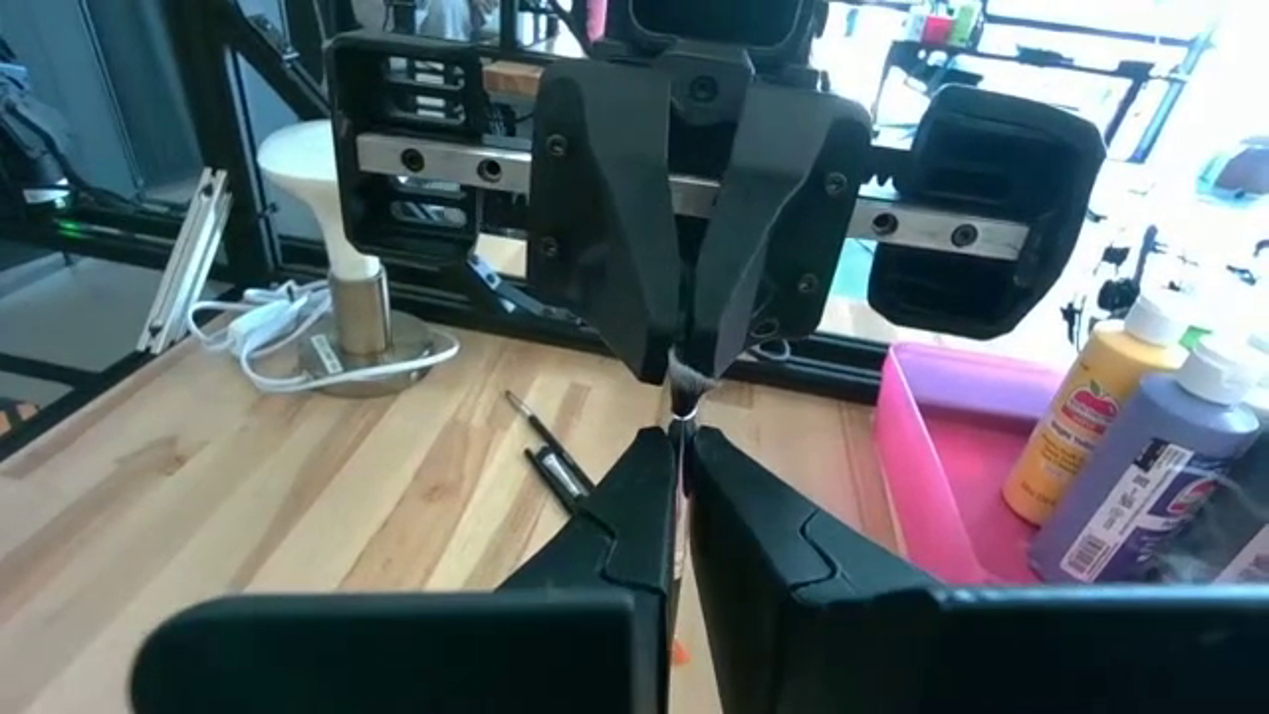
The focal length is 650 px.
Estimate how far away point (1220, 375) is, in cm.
30.4
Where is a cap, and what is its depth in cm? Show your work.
Pixel: (1222, 369)
Opposite edges: (1203, 397), (1242, 342)
Size in pixels = √((1242 - 1203)² + (397 - 342)²) = 67 px
Actual size ≈ 3.1 cm
Distance = focal length × actual size / size in pixels = 650 × 3.1 / 67 = 30.1 cm
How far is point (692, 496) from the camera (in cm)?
9.3
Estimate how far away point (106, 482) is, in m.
0.375
